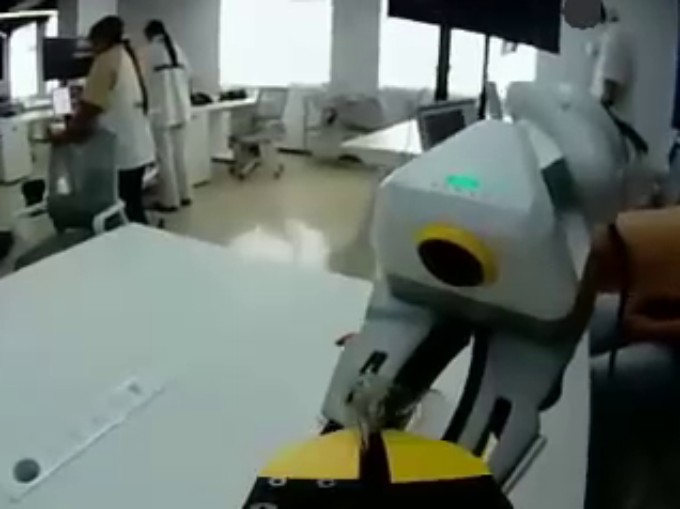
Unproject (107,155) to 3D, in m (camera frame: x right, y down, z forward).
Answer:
(-1.154, -0.466, 1.995)

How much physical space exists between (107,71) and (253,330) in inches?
71.90

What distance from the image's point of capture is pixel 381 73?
15.476 feet

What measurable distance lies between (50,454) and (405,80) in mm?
4830

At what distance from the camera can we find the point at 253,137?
4.61 metres

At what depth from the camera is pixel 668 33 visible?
10.328 ft

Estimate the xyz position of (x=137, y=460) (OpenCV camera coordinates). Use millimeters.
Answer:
(-251, 257, 479)

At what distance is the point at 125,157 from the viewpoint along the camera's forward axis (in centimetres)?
210.7

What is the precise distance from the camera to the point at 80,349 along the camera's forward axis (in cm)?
67.0

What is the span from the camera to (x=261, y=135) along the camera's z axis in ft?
15.22

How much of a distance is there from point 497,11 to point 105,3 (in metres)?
6.67

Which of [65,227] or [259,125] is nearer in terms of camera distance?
[65,227]

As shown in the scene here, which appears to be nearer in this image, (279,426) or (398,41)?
(279,426)

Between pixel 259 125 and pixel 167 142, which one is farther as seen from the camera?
pixel 259 125

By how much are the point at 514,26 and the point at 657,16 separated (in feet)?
12.91

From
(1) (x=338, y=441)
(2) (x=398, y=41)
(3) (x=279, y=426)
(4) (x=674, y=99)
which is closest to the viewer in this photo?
(1) (x=338, y=441)

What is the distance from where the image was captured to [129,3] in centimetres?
574.0

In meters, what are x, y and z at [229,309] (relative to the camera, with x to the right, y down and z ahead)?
(-0.205, 0.103, 0.825)

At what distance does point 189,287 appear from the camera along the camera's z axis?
2.935ft

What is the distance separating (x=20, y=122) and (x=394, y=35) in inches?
183.68

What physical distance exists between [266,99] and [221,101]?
0.50 m

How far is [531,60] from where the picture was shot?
13.140 ft

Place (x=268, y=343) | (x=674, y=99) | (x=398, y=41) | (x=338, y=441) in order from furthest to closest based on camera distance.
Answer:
(x=398, y=41) > (x=674, y=99) > (x=268, y=343) > (x=338, y=441)
